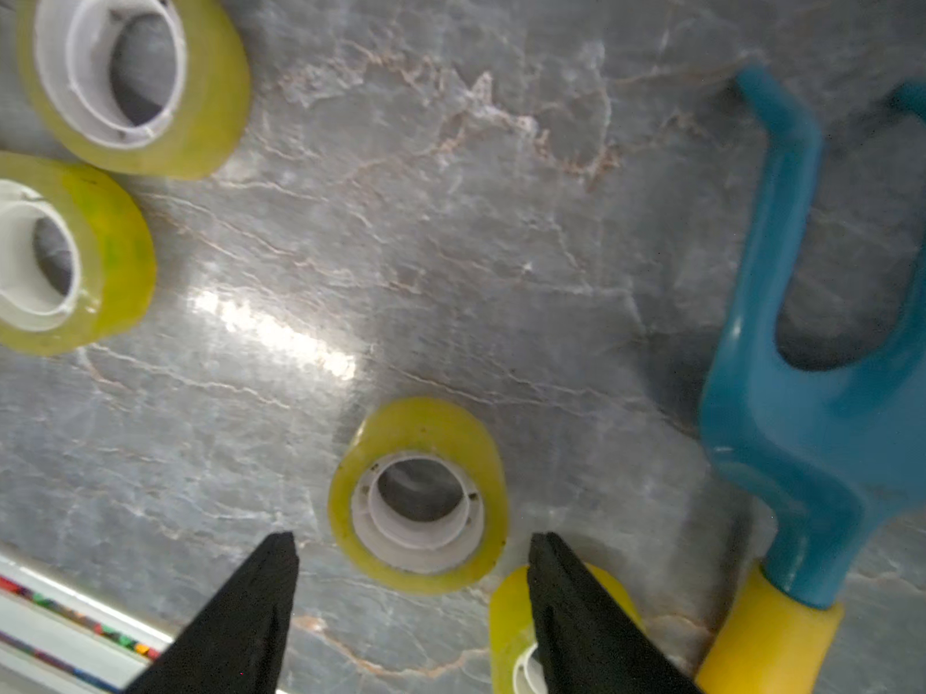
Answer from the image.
The range from the camera to the lone roll at (x=418, y=493) is 5 inches.
The depth of the blue toy rake at (x=811, y=420) is 3 inches.
Compared with the fingertips, the blue toy rake at (x=811, y=420) sits off to the side by 3 inches right.
